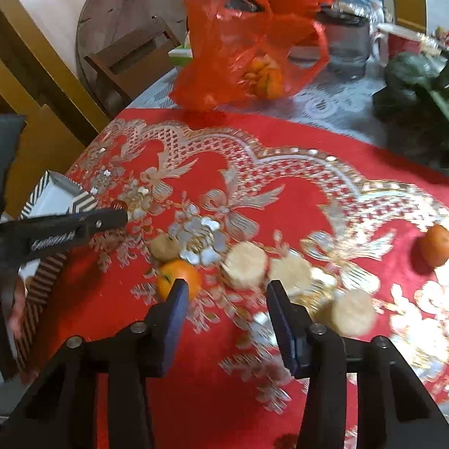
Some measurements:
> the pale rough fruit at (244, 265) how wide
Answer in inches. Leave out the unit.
1.2
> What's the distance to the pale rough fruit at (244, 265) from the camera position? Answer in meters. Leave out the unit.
0.157
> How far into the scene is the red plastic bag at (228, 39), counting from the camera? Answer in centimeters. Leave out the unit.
16.1
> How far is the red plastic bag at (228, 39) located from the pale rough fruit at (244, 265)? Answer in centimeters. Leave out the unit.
21.1
